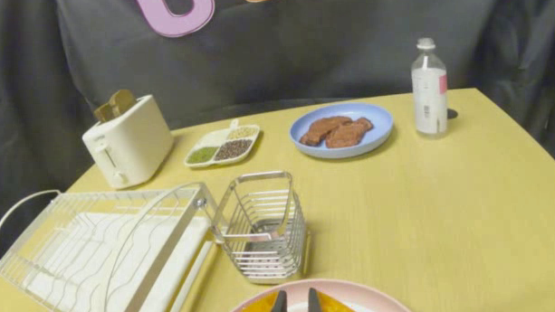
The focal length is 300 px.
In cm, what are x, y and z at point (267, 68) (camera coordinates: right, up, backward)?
(-3.3, 30.0, -84.7)

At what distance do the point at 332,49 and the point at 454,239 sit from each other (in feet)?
2.150

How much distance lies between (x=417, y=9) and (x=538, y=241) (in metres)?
0.668

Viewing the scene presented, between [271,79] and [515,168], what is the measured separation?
0.704 metres

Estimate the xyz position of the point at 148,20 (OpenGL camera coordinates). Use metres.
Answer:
(-0.426, 0.514, -0.804)

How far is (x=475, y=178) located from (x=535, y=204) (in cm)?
10.4

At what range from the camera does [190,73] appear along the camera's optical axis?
35.42 inches

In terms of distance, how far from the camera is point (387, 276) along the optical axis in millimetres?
274

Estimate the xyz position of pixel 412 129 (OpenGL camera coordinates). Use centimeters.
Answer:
(25.4, 6.2, -52.0)

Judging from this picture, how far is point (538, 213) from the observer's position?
26.0 centimetres

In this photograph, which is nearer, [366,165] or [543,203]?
[543,203]

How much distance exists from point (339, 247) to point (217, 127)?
0.563 meters

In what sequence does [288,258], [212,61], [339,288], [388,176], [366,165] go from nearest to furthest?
1. [339,288]
2. [288,258]
3. [388,176]
4. [366,165]
5. [212,61]

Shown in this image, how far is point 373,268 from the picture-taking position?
0.950ft

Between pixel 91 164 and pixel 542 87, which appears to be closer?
pixel 542 87

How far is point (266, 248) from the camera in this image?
316 millimetres

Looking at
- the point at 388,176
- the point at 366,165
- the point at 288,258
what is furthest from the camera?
the point at 366,165

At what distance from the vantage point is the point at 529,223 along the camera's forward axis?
0.255 m

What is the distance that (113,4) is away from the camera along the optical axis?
0.768m

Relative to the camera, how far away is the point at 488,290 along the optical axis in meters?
0.210

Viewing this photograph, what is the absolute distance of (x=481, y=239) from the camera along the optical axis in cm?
26.9

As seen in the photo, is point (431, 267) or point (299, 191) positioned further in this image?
point (299, 191)

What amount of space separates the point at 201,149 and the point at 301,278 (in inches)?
17.49
